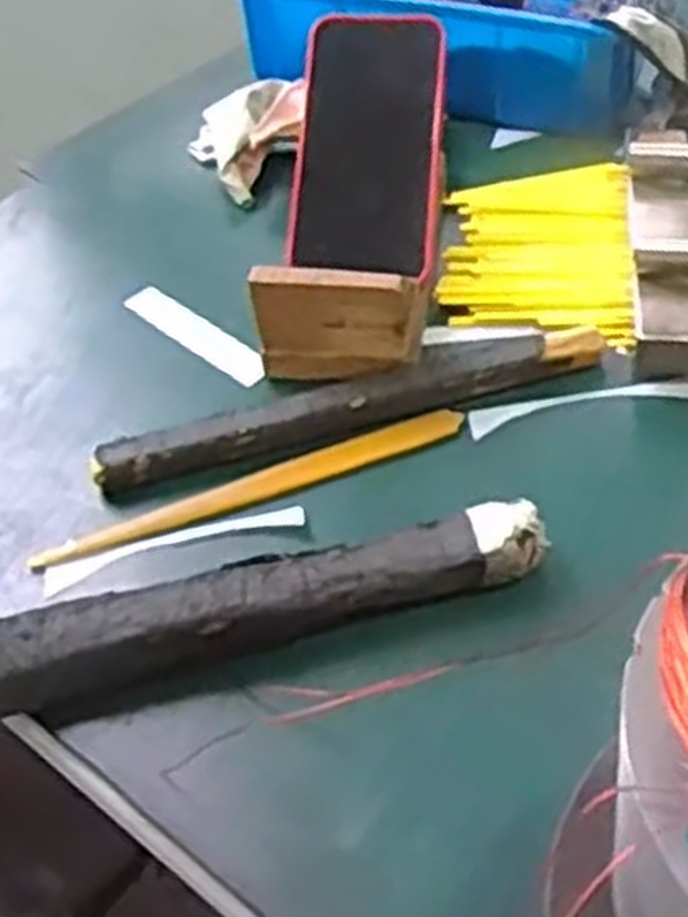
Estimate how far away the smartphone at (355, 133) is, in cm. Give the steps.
Edge pixels: (386, 15), (359, 272)
Physical span parallel to the image plane: about 14.9 cm
Apparent span = sqrt((386 - 359)^2 + (272 - 15)^2) = 258 px
Focal length: about 1200 px
Distance = focal length * physical span / apparent span = 1200 * 14.9 / 258 = 69.3 cm
